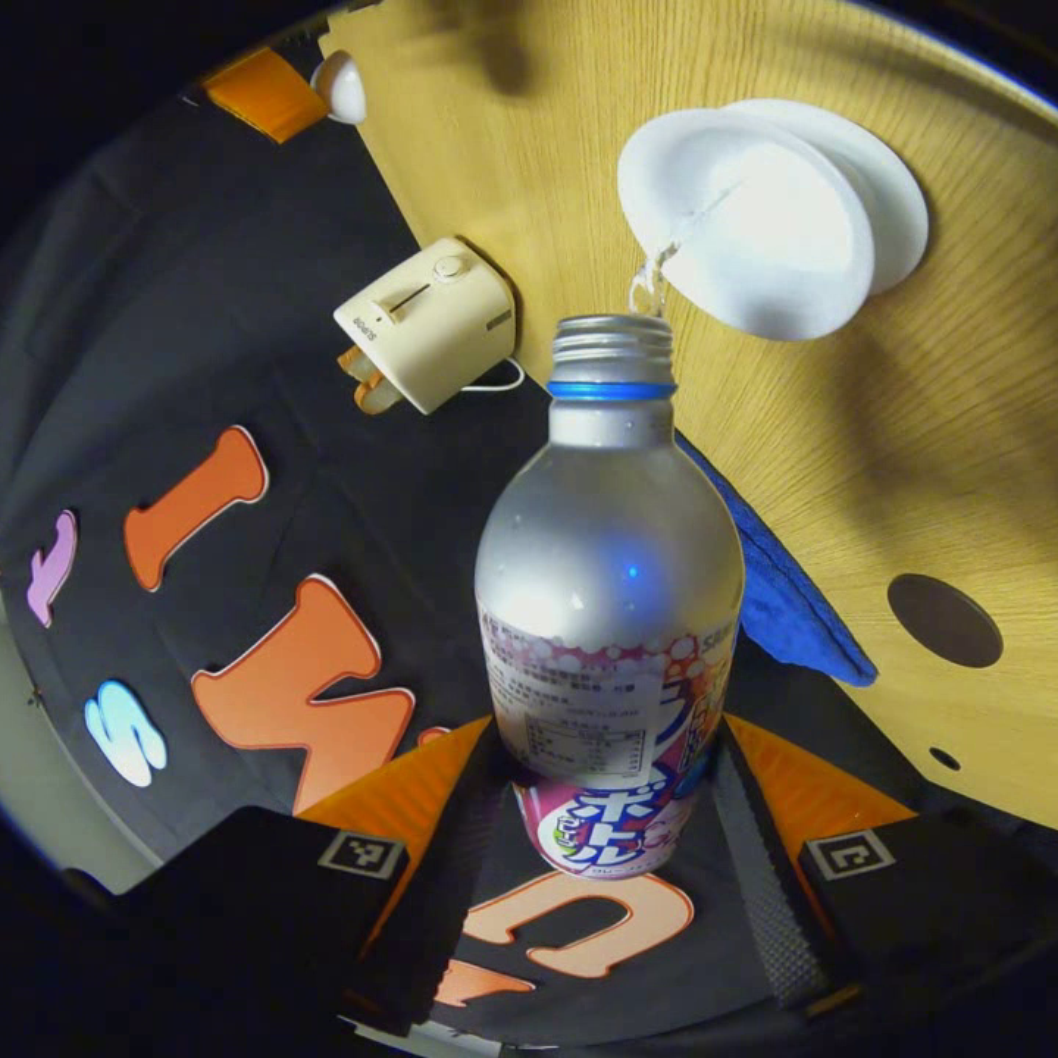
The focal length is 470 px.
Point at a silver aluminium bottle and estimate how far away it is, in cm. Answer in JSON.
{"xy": [609, 560], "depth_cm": 8.3}
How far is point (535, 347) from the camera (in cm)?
47.7
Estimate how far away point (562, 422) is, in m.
0.093
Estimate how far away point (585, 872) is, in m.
0.116
